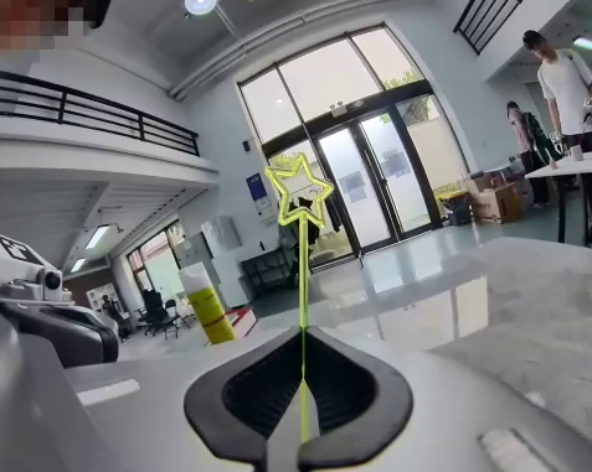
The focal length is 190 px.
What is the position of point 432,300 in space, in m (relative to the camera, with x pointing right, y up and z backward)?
(0.278, -0.133, -0.318)

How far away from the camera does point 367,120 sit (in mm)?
2896

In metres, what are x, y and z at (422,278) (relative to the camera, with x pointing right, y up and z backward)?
(0.322, -0.109, -0.414)

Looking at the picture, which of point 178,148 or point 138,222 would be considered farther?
point 138,222

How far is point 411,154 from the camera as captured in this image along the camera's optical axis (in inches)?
109.44

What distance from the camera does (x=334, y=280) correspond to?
2680mm

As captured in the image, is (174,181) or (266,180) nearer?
(174,181)

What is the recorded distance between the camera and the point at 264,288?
338.8 centimetres

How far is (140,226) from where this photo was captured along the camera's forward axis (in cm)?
411.2

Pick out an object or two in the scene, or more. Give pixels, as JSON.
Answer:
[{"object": "thin yellow-green star stick", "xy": [302, 296]}]

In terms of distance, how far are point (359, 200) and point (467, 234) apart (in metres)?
1.800

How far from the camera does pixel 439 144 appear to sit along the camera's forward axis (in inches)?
103.09

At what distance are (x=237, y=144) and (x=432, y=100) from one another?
3767 mm

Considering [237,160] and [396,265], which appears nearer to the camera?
[396,265]

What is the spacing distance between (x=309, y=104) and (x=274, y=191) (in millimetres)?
1801

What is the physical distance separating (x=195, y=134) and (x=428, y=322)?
4.484 meters

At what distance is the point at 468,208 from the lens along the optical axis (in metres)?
2.388

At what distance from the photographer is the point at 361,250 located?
3.231m
